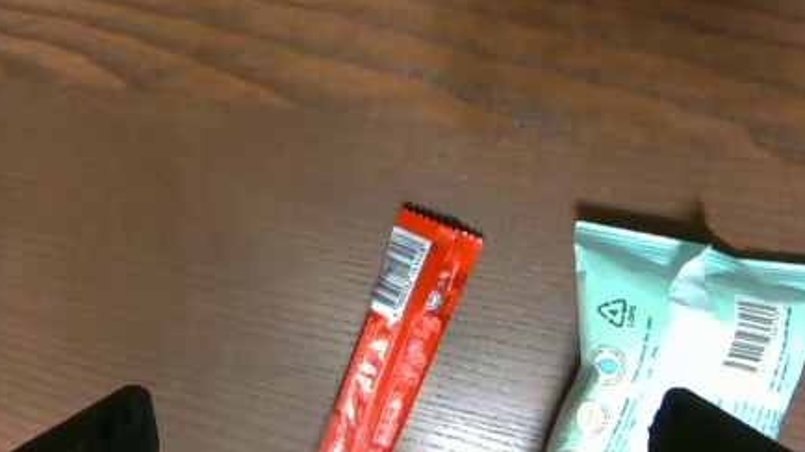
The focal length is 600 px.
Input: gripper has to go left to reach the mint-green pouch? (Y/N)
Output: N
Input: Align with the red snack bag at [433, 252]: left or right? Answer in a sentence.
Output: The side of the gripper that the red snack bag is on is the right.
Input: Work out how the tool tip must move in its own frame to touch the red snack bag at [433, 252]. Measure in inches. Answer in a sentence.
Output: The fingertips will meet the red snack bag at [433, 252] after a gripper-frame move of 0.5 inches to the right, 1.6 inches down and 4.9 inches forward.
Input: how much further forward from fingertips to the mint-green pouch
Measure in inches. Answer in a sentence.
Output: In the gripper's forward direction, the gap from the tips to the mint-green pouch measures 3.5 inches.
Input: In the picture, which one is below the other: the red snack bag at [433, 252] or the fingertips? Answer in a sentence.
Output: The fingertips appear below the red snack bag at [433, 252] in the picture.
